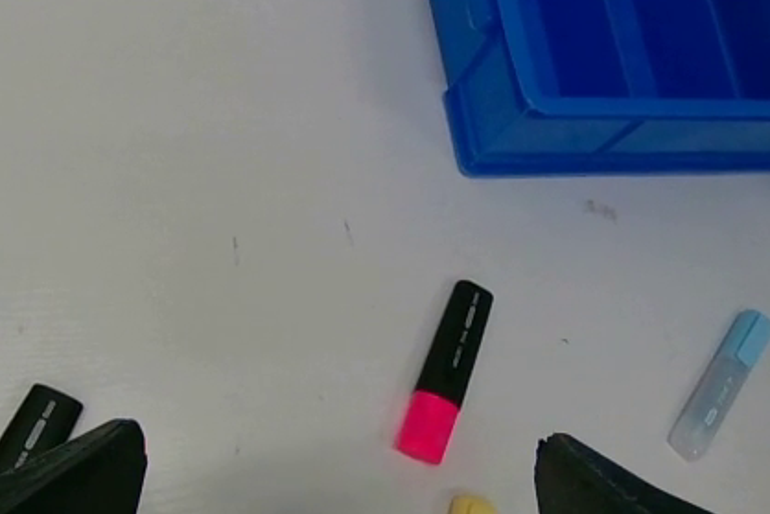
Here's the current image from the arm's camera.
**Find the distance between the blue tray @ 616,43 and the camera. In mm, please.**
About 422mm

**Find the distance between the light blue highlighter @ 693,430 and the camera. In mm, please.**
About 443mm

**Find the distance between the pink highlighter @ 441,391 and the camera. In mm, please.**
About 384mm

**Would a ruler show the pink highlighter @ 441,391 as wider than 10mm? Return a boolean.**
True

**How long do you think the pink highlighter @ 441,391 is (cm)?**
About 10.5cm

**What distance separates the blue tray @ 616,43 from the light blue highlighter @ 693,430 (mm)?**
About 236mm

